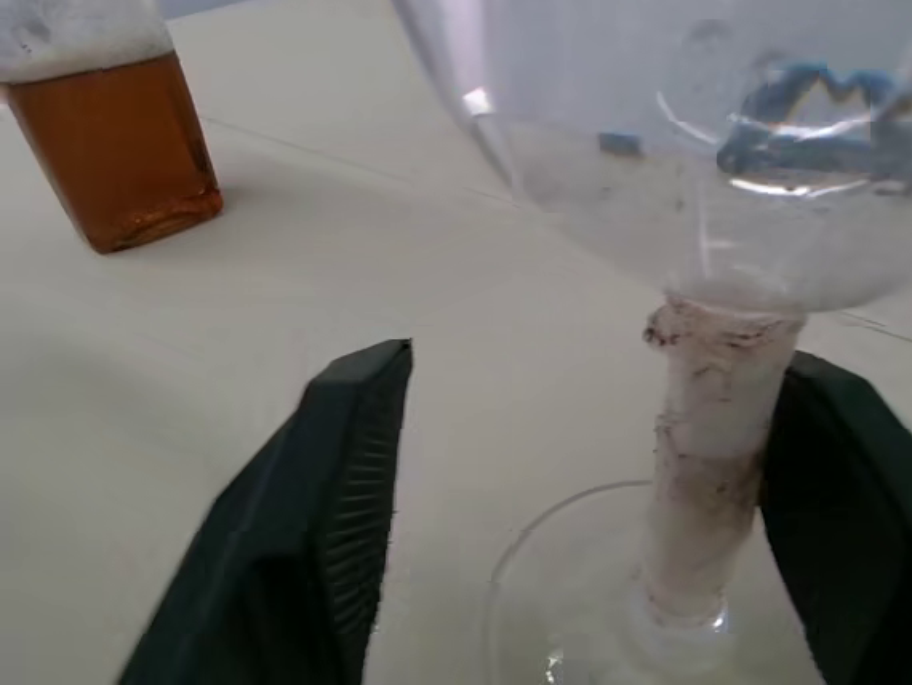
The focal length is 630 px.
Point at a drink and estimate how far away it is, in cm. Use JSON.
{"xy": [116, 133], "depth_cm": 23.9}
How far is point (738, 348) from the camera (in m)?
0.069
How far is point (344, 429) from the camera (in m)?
0.068
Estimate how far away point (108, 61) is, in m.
0.230
